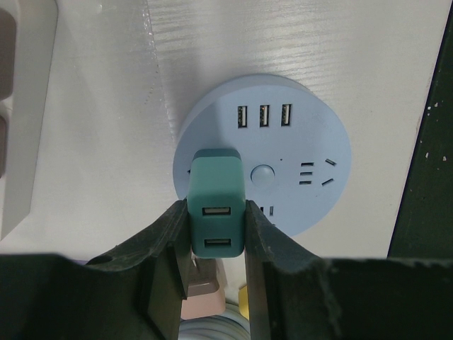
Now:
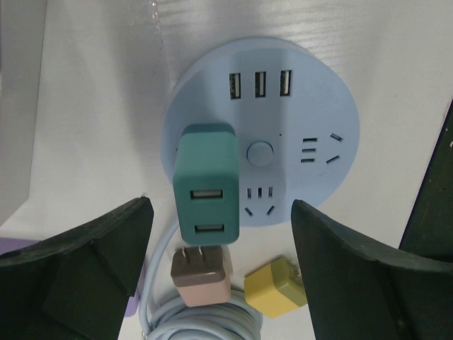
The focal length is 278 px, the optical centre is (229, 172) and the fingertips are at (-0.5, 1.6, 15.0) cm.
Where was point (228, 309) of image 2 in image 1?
[224, 323]
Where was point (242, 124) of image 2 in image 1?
[247, 149]
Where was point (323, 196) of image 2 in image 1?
[320, 215]
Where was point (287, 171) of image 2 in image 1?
[287, 192]
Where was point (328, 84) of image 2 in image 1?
[322, 114]
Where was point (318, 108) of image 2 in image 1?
[314, 135]
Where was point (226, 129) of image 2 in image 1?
[233, 154]
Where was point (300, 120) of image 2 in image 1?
[298, 146]
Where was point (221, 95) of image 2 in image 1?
[229, 124]
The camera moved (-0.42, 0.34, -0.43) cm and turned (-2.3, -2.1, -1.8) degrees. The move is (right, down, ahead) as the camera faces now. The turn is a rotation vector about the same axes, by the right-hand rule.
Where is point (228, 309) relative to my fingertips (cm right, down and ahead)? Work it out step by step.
Same point in image 1: (224, 323)
Lens distortion: small
Without the rotation = (224, 323) rotated by (2.3, 2.1, 1.8) degrees = (230, 309)
Disparity in x = 230 - 228 = 2 px, too small to triangulate
Depth ≈ 24.4 cm
Right of the camera = (x - centre x) · depth / focal length = (228 - 229) · 24.4 / 278 = -0.1 cm
Down from the camera = (y - centre y) · depth / focal length = (309 - 172) · 24.4 / 278 = 12.0 cm
From the fingertips = (right, down, depth) - fingertips = (-0.1, 12.0, 24.4) - (-0.5, 1.6, 15.0) = (0.4, 10.4, 9.4) cm
Between the fingers? no
